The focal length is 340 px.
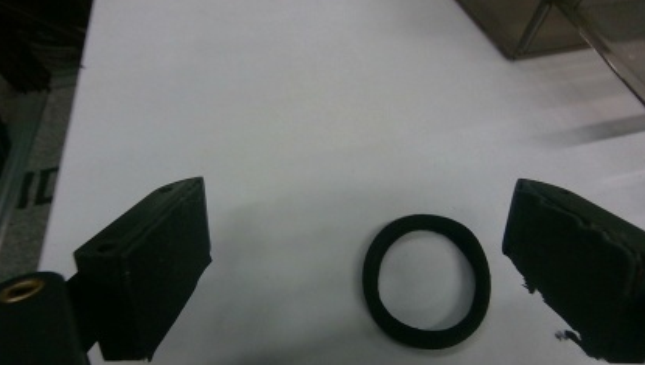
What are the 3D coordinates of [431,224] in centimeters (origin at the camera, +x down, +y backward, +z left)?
(1.7, -13.5, -4.4)

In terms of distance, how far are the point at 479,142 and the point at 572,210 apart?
9.7cm

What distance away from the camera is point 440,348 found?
111mm

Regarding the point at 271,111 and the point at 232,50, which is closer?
the point at 271,111

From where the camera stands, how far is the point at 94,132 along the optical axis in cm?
16.9

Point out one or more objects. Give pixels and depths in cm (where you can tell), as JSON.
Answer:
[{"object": "white table", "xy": [306, 112], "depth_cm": 17.3}, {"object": "black ring", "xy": [426, 278]}]

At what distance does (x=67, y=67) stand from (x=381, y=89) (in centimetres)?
142.8

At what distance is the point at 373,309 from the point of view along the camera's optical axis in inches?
4.62

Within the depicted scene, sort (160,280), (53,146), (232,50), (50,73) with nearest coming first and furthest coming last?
(160,280) → (232,50) → (53,146) → (50,73)

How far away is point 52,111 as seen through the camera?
1088mm

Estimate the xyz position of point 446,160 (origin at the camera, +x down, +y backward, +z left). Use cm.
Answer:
(-1.0, -15.6, -5.8)

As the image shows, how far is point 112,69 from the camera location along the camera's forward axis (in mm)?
195

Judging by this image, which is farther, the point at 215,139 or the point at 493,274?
the point at 215,139

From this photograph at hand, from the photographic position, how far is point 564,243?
2.85 inches

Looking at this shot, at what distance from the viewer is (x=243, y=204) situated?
0.145m

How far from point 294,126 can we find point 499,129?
102 mm

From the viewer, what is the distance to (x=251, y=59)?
0.197 metres

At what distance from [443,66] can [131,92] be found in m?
0.175
